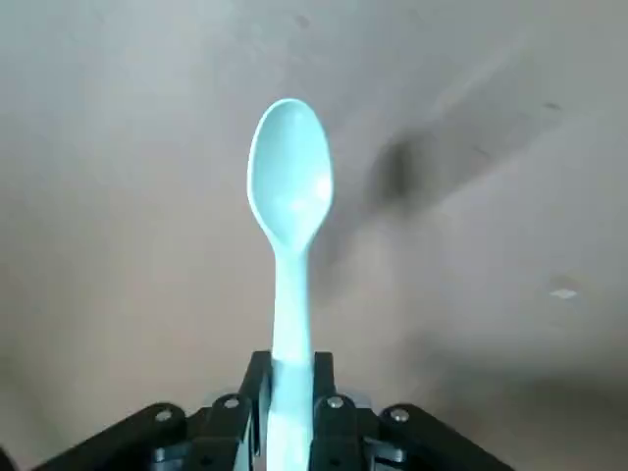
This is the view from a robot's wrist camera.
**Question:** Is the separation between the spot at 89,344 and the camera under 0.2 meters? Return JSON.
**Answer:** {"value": false}

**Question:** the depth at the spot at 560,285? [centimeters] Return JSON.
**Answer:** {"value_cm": 15.5}

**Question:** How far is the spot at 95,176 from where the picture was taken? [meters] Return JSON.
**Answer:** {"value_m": 0.266}

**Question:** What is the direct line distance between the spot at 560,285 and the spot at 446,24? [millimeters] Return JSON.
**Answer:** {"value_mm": 114}

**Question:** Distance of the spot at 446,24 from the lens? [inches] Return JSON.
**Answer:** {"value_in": 5.7}

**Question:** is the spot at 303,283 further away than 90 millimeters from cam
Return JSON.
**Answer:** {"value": true}

